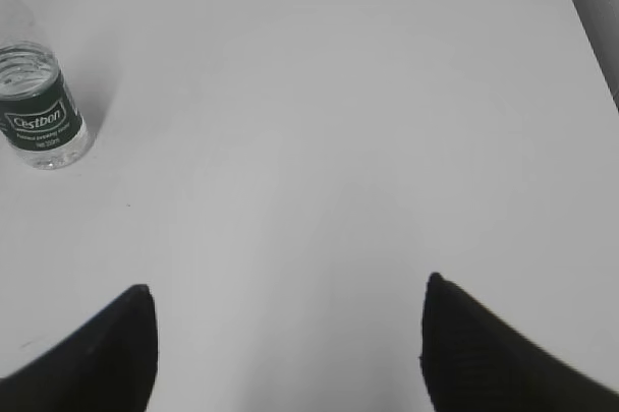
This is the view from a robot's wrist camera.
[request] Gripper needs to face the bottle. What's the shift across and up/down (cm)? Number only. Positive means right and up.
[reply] -18.5, +1.8
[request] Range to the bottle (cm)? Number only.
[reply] 34.5
